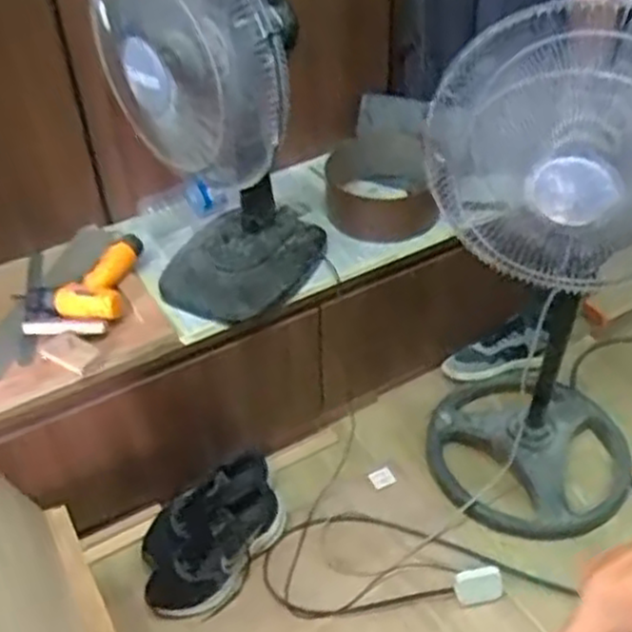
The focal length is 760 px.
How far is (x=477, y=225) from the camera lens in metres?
1.568

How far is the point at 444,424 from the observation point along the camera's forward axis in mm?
1663

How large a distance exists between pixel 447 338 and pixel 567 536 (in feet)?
1.627

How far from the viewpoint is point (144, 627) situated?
1.267 m

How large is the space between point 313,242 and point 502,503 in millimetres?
641

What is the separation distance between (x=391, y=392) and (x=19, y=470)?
0.826 m

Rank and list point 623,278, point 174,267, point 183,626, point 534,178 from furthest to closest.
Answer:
point 623,278 → point 174,267 → point 183,626 → point 534,178

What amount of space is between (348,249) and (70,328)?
55.4 centimetres

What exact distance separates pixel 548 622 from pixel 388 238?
2.522ft

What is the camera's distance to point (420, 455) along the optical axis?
5.250 feet

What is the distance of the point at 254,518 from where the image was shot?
1428 millimetres

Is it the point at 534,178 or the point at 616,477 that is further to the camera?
the point at 616,477

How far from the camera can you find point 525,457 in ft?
4.978

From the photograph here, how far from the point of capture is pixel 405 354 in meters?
1.684

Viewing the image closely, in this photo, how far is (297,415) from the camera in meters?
1.623

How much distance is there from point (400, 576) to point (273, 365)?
1.526 feet

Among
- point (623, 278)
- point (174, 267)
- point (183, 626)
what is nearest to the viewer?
point (183, 626)

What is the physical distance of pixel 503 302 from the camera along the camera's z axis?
5.649ft

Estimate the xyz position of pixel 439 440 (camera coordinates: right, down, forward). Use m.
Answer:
(0.263, 0.267, 1.615)

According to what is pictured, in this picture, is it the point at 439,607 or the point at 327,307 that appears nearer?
the point at 439,607

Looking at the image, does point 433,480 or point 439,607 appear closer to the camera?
point 439,607

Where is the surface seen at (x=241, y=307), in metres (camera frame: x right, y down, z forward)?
(-0.132, -0.013, 1.330)

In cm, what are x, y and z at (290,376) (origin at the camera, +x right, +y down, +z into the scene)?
(-5.2, 12.4, 154.1)
